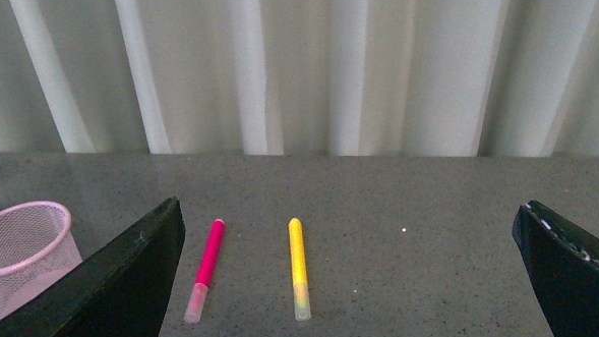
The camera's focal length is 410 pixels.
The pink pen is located 38.1 centimeters from the end effector's fingertips.
